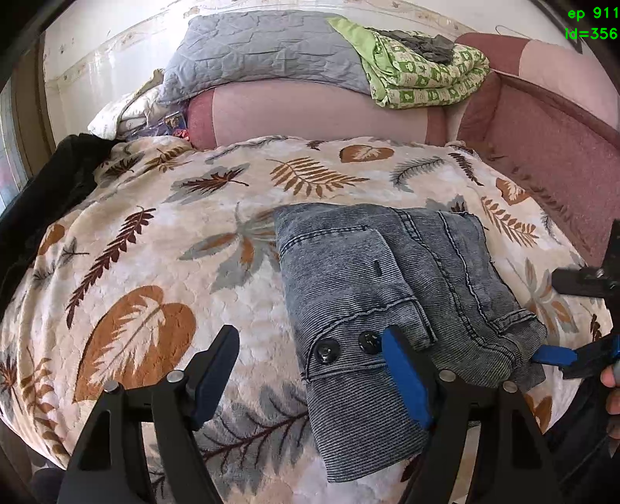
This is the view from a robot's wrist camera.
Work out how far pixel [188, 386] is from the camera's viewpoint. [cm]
6.6 cm.
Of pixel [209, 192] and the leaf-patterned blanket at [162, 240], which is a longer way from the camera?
Pixel [209, 192].
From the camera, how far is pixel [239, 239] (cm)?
25.4 cm.
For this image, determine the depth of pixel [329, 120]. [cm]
53.1 cm.
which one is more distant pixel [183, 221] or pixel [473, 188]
Pixel [473, 188].
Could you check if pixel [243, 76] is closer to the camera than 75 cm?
Yes.
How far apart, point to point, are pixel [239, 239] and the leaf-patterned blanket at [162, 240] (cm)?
10.2 cm.
